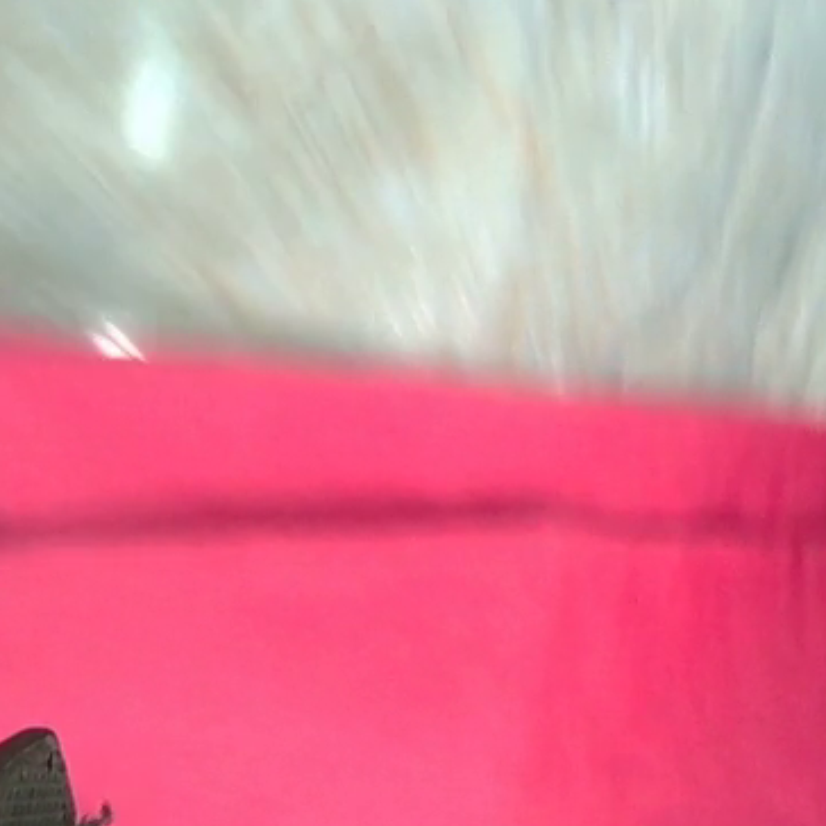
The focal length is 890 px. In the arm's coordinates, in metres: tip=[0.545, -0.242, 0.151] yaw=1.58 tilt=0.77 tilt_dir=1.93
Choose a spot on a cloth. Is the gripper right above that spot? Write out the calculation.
Cloth: at (461, 693)
Spot straight below the gripper: (78, 521)
Gap right in the image ≈ 0.101 m
Gap up in the image ≈ -0.073 m
Image right, in the arm's axes = (cos(yaw), sin(yaw)) = (cos(1.58), sin(1.58)) = (-0.009, 1.000)
Image up, in the arm's axes = (-sin(yaw), cos(yaw)) = (-1.000, -0.009)
Move = gap right * image right + gap up * image up = 0.101 * (-0.009, 1.000) + (-0.073) * (-1.000, -0.009) = (0.072, 0.102) m
Goal = tip + move = (0.545, -0.242) + (0.072, 0.102) = (0.617, -0.140) m
Length of the move = sqrt(0.072^2 + 0.102^2) = 0.125 m
Lined up (within 0.02 m)? 0.125 >= 0.02, so no
